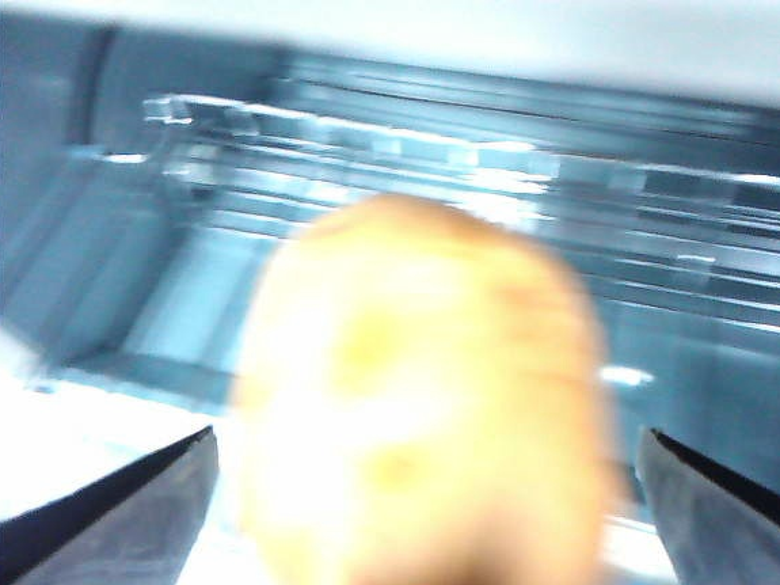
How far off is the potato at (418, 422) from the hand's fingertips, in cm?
5.1cm
